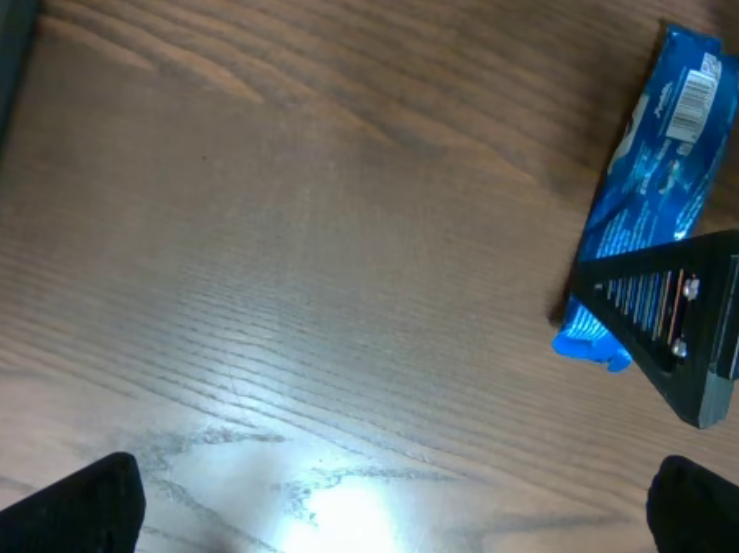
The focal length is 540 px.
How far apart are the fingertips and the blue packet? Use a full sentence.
The blue packet sits 0.272 m from the gripper's fingertips.
